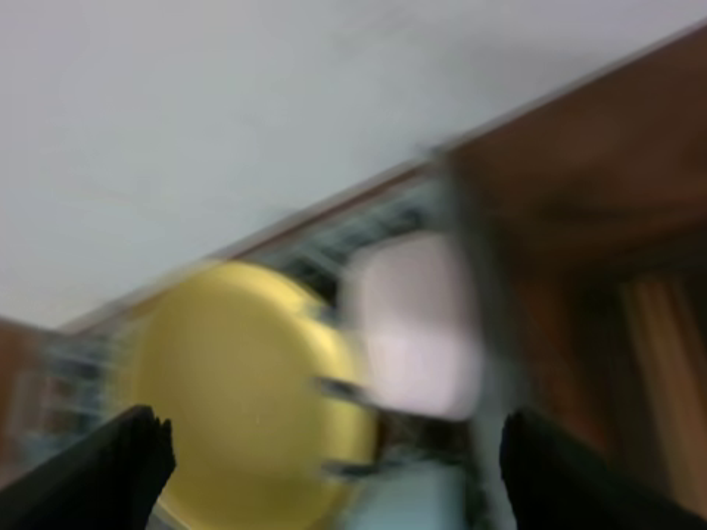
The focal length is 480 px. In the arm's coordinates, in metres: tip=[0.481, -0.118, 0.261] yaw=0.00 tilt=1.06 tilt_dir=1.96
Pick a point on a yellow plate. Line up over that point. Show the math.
Yellow plate: at (237, 346)
Spot straight below the gripper: (561, 491)
Error right in the image ≈ -0.177 m
Error up in the image ≈ 0.092 m
Image right, in the arm's axes = (cos(yaw), sin(yaw)) = (cos(0.00), sin(0.00)) = (1.000, 0.000)
Image up, in the arm's axes = (-sin(yaw), cos(yaw)) = (0.000, 1.000)
Move = error right × image right + error up × image up = -0.177 × (1.000, 0.000) + 0.092 × (0.000, 1.000) = (-0.177, 0.092) m
Goal = tip + move = (0.481, -0.118) + (-0.177, 0.092) = (0.304, -0.026) m
Distance to move = √((-0.177)² + 0.092²) = 0.199 m
Lined up already (within 0.02 m)? 0.199 ≥ 0.02, so no
